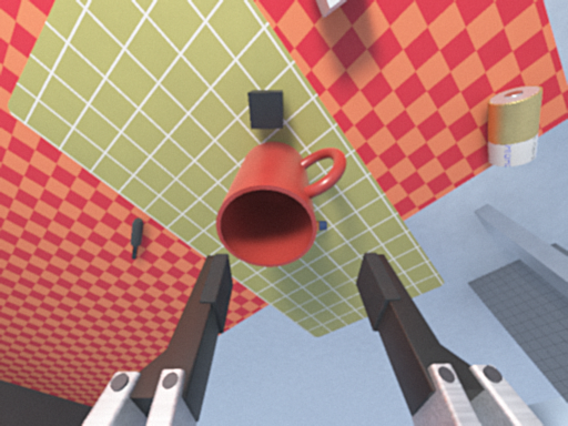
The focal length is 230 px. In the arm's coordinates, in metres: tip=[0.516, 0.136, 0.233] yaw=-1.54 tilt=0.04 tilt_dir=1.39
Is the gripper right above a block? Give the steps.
Block: pixel (265, 109)
Going straight down, the gripper lands at: (292, 172)
Gap right in the picture ≈ -0.025 m
Gap up in the picture ≈ 0.065 m
Picture right, in the arm's axes = (cos(yaw), sin(yaw)) = (cos(-1.54), sin(-1.54)) = (0.031, -1.000)
Picture up, in the arm's axes = (-sin(yaw), cos(yaw)) = (1.000, 0.031)
Move = gap right × picture right + gap up × picture up = -0.025 × (0.031, -1.000) + 0.065 × (1.000, 0.031) = (0.064, 0.027) m
New position = tip + move = (0.516, 0.136) + (0.064, 0.027) = (0.580, 0.163) m
Distance to move = √(0.064² + 0.027²) = 0.069 m
Lined up (within 0.02 m)? 0.069 ≥ 0.02, so no
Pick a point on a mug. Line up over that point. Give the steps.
Mug: pixel (272, 213)
Going straight down, the gripper lands at: (292, 172)
Gap right in the picture ≈ -0.021 m
Gap up in the picture ≈ -0.038 m
Picture right, in the arm's axes = (cos(yaw), sin(yaw)) = (cos(-1.54), sin(-1.54)) = (0.031, -1.000)
Picture up, in the arm's axes = (-sin(yaw), cos(yaw)) = (1.000, 0.031)
Move = gap right × picture right + gap up × picture up = -0.021 × (0.031, -1.000) + (-0.038) × (1.000, 0.031) = (-0.039, 0.020) m
New position = tip + move = (0.516, 0.136) + (-0.039, 0.020) = (0.477, 0.156) m
Distance to move = √((-0.039)² + 0.020²) = 0.044 m
Lined up before moving (within 0.02 m)? 0.044 ≥ 0.02, so no
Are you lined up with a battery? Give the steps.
Battery: pixel (514, 125)
Going straight down, the gripper lands at: (292, 172)
Gap right in the picture ≈ 0.188 m
Gap up in the picture ≈ 0.056 m
Picture right, in the arm's axes = (cos(yaw), sin(yaw)) = (cos(-1.54), sin(-1.54)) = (0.031, -1.000)
Picture up, in the arm's axes = (-sin(yaw), cos(yaw)) = (1.000, 0.031)
Move = gap right × picture right + gap up × picture up = 0.188 × (0.031, -1.000) + 0.056 × (1.000, 0.031) = (0.062, -0.186) m
New position = tip + move = (0.516, 0.136) + (0.062, -0.186) = (0.578, -0.050) m
Distance to move = √(0.062² + (-0.186)²) = 0.196 m
Lined up (within 0.02 m)? 0.196 ≥ 0.02, so no
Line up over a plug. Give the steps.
Plug: pixel (137, 235)
Going straight down, the gripper lands at: (292, 172)
Gap right in the picture ≈ -0.195 m
Gap up in the picture ≈ -0.088 m
Picture right, in the arm's axes = (cos(yaw), sin(yaw)) = (cos(-1.54), sin(-1.54)) = (0.031, -1.000)
Picture up, in the arm's axes = (-sin(yaw), cos(yaw)) = (1.000, 0.031)
Move = gap right × picture right + gap up × picture up = -0.195 × (0.031, -1.000) + (-0.088) × (1.000, 0.031) = (-0.094, 0.192) m
New position = tip + move = (0.516, 0.136) + (-0.094, 0.192) = (0.422, 0.328) m
Distance to move = √((-0.094)² + 0.192²) = 0.214 m
Lined up before moving (within 0.02 m)? 0.214 ≥ 0.02, so no
